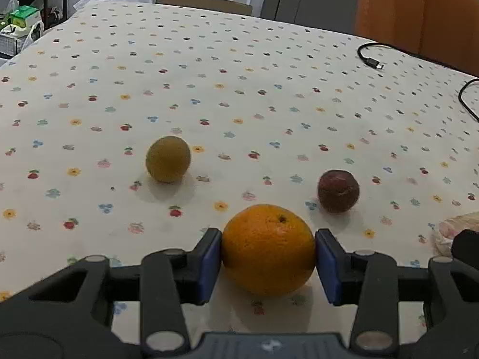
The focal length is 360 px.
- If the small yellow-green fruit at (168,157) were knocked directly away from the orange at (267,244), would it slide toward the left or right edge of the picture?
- Left
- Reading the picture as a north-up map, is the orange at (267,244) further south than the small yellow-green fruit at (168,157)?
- Yes
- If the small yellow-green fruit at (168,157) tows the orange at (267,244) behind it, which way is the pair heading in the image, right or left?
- Left
